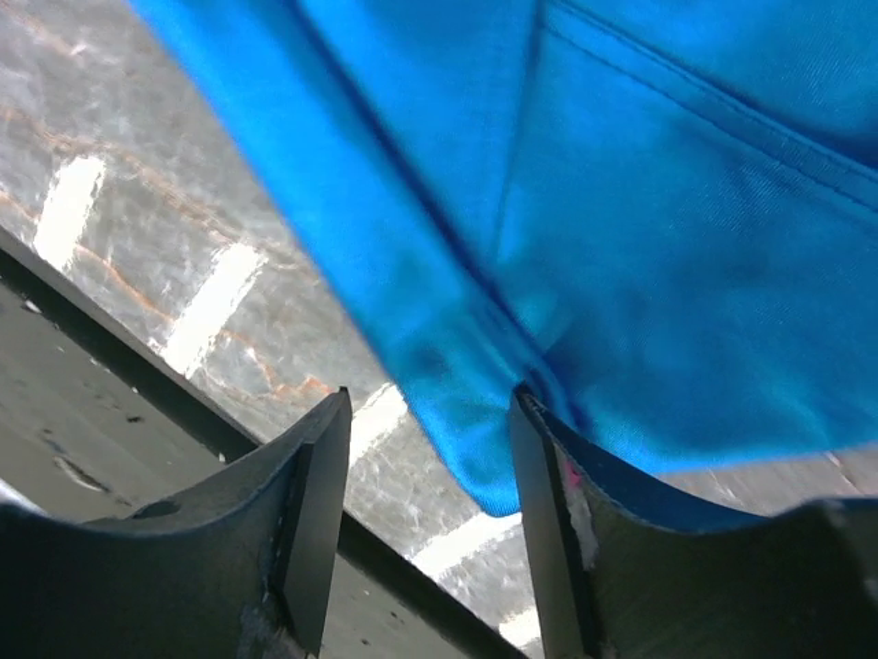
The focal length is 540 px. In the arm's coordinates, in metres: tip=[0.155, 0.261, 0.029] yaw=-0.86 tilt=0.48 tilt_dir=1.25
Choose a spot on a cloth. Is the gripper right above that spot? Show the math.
Cloth: pixel (601, 202)
Going straight down, the gripper lands at: (437, 390)
Offset right in the picture ≈ 0.038 m
Offset up in the picture ≈ 0.057 m
Picture right, in the arm's axes = (cos(yaw), sin(yaw)) = (cos(-0.86), sin(-0.86)) = (0.652, -0.758)
Picture up, in the arm's axes = (-sin(yaw), cos(yaw)) = (0.758, 0.652)
Move = offset right × picture right + offset up × picture up = 0.038 × (0.652, -0.758) + 0.057 × (0.758, 0.652) = (0.068, 0.008) m
Goal = tip + move = (0.155, 0.261) + (0.068, 0.008) = (0.223, 0.269) m
Length of the move = √(0.068² + 0.008²) = 0.068 m
Lined up (within 0.02 m)? 0.068 ≥ 0.02, so no
